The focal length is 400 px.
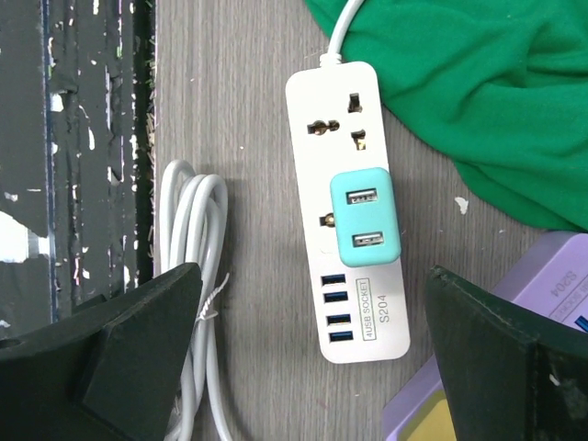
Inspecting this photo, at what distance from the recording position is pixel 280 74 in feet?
0.793

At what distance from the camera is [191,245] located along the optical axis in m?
0.208

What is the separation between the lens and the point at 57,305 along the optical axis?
0.895 ft

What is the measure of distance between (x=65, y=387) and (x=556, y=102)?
213mm

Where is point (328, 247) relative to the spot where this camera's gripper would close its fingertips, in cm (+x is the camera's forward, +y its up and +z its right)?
(6.1, 0.5, 1.3)

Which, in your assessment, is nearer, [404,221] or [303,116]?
[303,116]

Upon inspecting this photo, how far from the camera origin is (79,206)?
26.9cm

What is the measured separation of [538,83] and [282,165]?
0.145 m

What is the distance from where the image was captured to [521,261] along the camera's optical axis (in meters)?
0.218

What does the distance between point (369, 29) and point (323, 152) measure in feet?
0.235

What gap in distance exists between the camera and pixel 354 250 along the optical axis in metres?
0.162

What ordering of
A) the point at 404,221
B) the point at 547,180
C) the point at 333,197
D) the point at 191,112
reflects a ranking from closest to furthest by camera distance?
the point at 333,197, the point at 547,180, the point at 404,221, the point at 191,112

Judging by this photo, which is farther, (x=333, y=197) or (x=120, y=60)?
(x=120, y=60)

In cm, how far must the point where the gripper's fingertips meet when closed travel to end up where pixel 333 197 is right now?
3.5

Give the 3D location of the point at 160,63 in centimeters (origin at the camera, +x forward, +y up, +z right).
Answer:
(25.5, 9.8, -8.3)

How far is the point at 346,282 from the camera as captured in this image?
0.209 m

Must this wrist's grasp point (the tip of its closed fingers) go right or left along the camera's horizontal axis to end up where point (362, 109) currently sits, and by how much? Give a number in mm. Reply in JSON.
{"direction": "right", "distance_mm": 30}

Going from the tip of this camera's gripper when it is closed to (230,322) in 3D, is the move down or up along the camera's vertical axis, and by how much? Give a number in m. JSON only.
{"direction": "down", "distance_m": 0.045}

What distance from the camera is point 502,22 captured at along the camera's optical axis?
0.597 feet

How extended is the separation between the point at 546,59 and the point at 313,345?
20.2 centimetres

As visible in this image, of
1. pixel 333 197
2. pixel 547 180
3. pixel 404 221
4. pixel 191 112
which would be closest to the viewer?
pixel 333 197

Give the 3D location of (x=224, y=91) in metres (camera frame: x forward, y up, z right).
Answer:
(0.248, 0.079, -0.042)

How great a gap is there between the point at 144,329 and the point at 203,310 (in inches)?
4.77

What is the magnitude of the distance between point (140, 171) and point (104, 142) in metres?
0.030

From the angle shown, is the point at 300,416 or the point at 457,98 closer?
the point at 457,98

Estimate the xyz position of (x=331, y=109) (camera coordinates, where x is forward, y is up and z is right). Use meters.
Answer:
(0.207, 0.057, 0.020)

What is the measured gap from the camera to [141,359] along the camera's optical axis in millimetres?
104
